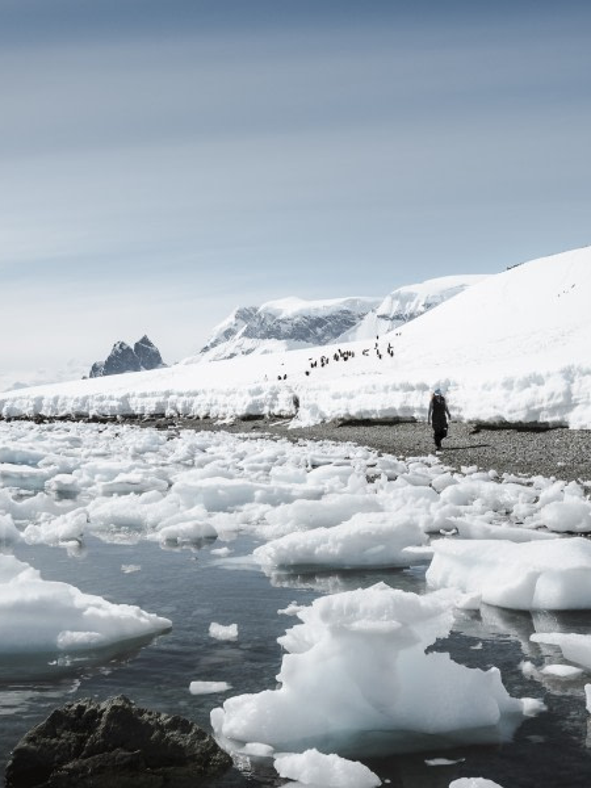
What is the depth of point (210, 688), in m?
4.277
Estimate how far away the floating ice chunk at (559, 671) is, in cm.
446.5
